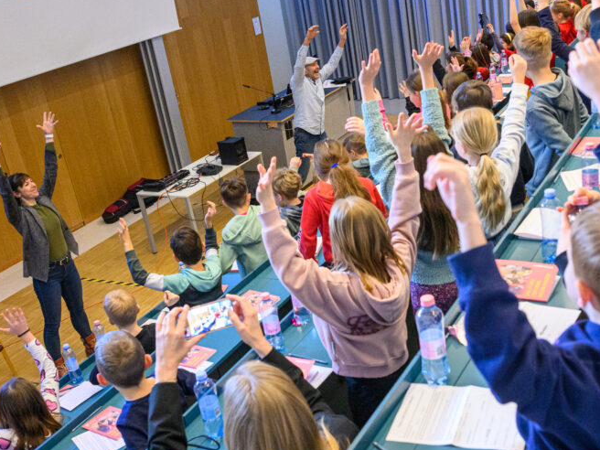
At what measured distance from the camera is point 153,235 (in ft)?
22.9

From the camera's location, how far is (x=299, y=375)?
2019 millimetres

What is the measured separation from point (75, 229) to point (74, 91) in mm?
1395

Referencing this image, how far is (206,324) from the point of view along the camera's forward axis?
3.22 m

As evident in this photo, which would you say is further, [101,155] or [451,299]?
[101,155]

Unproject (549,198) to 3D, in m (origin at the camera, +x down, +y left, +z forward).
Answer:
(-0.11, -1.00, 2.76)

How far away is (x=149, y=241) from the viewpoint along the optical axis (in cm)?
667

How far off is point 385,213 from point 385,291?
1267 millimetres

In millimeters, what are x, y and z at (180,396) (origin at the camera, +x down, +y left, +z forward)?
(467, 322, 1942)

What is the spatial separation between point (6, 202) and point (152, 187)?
2414 mm

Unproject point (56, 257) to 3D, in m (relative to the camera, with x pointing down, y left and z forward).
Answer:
(0.21, 1.57, 4.70)

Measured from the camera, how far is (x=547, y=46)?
319 cm

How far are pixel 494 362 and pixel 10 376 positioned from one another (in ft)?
14.7

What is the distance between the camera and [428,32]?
30.7 ft

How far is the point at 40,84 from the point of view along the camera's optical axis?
6.97 meters

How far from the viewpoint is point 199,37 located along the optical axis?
860 cm

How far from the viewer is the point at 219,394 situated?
2.58 metres

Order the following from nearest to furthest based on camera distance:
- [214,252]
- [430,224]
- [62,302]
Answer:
[430,224], [214,252], [62,302]

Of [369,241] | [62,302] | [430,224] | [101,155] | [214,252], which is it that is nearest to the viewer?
[369,241]

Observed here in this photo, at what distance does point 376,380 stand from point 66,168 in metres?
5.56

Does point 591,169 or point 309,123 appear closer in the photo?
point 591,169

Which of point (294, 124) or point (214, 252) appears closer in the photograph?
point (214, 252)

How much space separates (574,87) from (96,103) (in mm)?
5342
